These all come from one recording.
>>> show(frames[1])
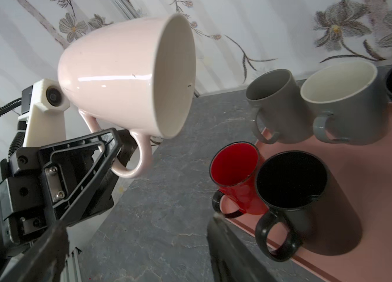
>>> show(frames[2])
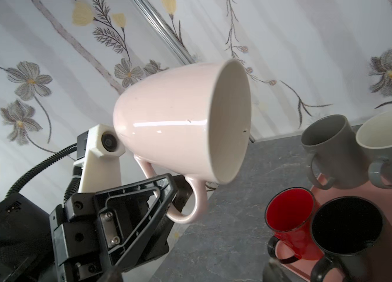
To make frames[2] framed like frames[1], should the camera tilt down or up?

down

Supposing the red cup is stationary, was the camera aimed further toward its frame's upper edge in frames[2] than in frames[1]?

yes

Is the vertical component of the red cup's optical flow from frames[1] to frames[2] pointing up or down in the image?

down

